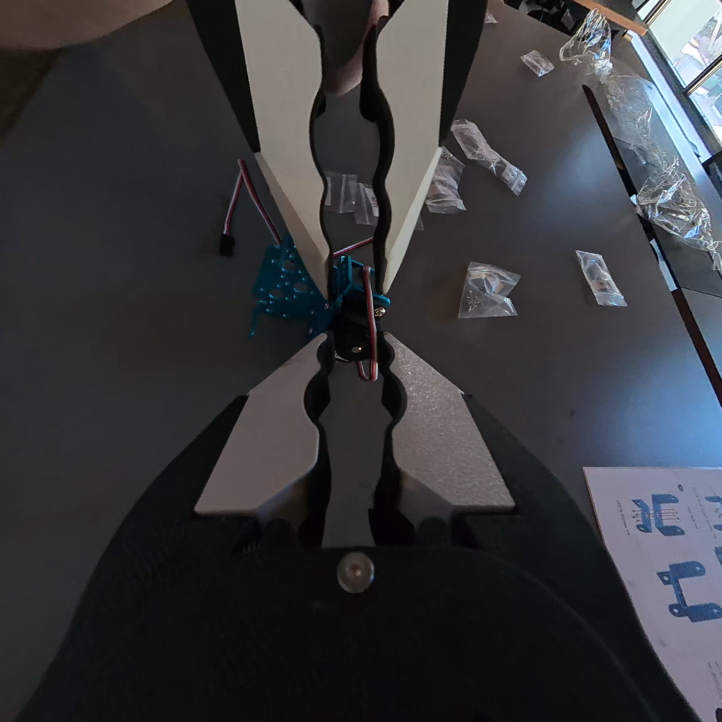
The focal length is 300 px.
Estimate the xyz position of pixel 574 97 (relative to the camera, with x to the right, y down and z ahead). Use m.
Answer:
(0.314, -0.388, 0.447)

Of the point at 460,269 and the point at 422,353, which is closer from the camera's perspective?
the point at 422,353

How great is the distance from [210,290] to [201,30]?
0.385ft

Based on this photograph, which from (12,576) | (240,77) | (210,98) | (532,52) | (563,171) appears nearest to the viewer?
(240,77)

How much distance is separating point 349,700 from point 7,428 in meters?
0.184

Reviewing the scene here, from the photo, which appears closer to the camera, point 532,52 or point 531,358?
point 531,358

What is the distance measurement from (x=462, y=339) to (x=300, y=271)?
132 mm

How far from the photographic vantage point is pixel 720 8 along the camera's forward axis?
277.8 centimetres

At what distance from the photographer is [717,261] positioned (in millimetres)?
383

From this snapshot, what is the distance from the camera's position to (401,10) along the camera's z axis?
9.8 centimetres

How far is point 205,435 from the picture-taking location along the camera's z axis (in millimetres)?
81

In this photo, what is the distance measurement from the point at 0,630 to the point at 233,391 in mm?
119

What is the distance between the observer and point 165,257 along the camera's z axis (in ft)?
0.605

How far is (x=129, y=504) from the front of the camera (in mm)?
138

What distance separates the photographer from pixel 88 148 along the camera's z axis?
0.640 feet

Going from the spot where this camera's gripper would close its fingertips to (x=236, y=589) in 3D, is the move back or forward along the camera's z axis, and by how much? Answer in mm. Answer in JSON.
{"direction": "back", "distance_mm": 105}

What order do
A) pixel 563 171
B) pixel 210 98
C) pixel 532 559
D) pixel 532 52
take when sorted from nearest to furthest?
pixel 532 559, pixel 210 98, pixel 563 171, pixel 532 52

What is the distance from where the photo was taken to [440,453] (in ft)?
0.248

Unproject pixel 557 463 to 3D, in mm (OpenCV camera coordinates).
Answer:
(138, 72, 213)

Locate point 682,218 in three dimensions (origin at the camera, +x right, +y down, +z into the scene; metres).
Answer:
(0.418, -0.185, 0.394)

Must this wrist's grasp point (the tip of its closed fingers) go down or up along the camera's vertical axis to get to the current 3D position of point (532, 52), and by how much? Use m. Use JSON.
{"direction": "up", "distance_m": 0.449}

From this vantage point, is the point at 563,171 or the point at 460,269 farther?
the point at 563,171

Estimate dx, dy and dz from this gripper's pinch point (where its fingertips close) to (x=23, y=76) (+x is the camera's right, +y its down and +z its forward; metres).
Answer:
(-0.221, -0.174, 0.047)

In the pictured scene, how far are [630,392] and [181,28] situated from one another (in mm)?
496

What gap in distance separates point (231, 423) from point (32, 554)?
0.399 feet

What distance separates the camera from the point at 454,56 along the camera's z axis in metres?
0.106

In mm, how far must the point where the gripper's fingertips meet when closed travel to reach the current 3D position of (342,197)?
149
